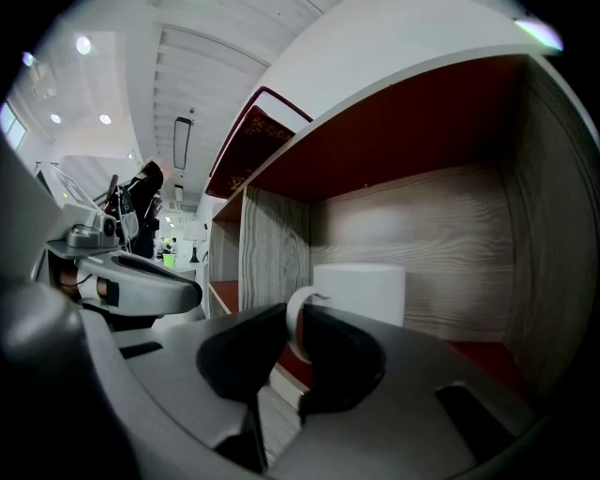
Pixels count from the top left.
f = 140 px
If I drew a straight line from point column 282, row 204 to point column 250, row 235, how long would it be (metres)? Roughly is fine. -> That's roughly 0.08 m.
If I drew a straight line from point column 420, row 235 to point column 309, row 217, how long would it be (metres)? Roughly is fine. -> That's roughly 0.19 m.
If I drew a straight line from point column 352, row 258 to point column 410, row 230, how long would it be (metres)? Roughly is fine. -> That's roughly 0.09 m.
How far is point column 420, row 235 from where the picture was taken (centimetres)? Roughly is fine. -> Point column 420, row 235 sits about 14 cm away.
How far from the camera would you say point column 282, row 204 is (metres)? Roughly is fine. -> The camera is 0.23 m from point column 282, row 204.
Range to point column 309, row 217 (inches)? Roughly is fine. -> It's roughly 11 in from the lens.
